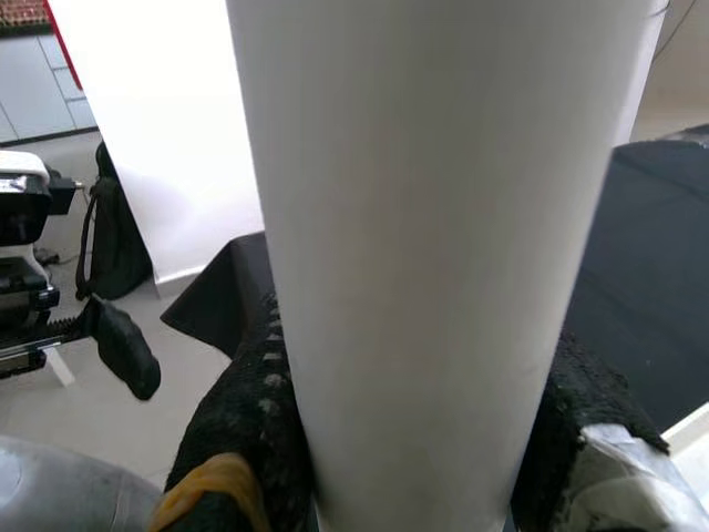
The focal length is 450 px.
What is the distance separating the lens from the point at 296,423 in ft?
0.204

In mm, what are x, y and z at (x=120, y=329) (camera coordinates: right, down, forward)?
(-117, 35, 223)

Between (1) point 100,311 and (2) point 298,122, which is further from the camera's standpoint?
(1) point 100,311

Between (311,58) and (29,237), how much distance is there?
238 mm

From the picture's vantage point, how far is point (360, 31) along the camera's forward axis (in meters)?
0.039

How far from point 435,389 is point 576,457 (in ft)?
0.068

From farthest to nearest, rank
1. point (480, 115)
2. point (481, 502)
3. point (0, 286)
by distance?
point (0, 286)
point (481, 502)
point (480, 115)

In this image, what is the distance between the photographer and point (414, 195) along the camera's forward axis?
0.046m

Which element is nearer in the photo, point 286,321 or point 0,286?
point 286,321

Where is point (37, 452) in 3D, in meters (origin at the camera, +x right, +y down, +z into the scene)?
(-0.242, 0.147, 0.341)

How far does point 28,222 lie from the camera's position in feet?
0.705

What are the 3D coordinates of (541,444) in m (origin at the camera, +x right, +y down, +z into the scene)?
(0.026, 0.025, 0.061)

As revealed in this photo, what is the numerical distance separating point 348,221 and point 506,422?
32mm

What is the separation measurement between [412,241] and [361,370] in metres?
0.017

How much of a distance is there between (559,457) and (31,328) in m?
0.265

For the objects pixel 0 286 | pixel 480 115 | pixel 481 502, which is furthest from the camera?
pixel 0 286

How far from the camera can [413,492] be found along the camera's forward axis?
5.9 cm

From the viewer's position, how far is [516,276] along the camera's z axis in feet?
0.170

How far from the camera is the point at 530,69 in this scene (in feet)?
0.130

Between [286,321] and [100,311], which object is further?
[100,311]

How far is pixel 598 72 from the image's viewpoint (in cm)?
4.2

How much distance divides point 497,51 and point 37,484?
0.417 meters

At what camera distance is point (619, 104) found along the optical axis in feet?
0.154
